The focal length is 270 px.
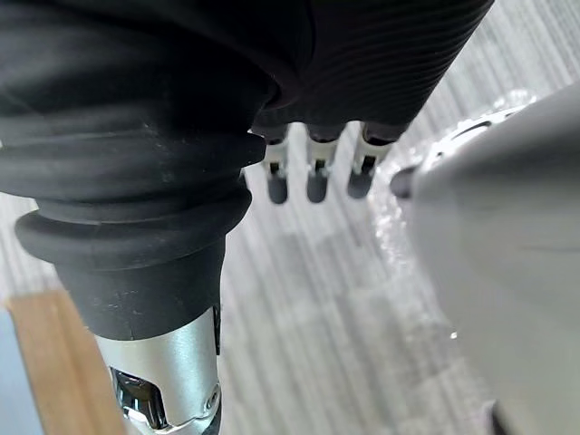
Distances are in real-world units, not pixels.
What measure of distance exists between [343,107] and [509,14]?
27.38 inches

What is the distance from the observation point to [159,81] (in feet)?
0.13

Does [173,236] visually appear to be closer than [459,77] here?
Yes

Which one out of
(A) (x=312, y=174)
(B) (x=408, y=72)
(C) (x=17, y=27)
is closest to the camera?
(C) (x=17, y=27)

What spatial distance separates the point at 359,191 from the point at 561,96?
0.11m

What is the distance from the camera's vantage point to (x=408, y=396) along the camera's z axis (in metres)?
0.59

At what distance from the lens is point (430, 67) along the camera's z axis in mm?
68

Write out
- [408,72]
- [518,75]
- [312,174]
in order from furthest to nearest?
[518,75] → [312,174] → [408,72]

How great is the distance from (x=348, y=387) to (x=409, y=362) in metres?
0.14

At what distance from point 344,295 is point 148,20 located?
611 millimetres

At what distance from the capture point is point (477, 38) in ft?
1.71

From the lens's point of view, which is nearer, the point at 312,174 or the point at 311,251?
the point at 312,174

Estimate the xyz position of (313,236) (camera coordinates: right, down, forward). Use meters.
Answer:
(0.067, 0.019, 0.606)

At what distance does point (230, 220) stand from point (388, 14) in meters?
0.05

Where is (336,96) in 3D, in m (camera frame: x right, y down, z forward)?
(0.015, -0.037, 0.076)

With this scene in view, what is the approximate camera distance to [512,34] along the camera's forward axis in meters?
0.51

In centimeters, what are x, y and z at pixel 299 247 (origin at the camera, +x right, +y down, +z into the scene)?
(3.7, 4.3, 61.2)

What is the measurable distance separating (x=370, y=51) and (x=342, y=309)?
0.60 meters

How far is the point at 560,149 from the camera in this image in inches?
5.15

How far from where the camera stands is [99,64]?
0.122ft

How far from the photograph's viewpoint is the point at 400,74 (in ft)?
0.22

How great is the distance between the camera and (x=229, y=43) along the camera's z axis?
4.3 centimetres

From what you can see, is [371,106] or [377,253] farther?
[377,253]
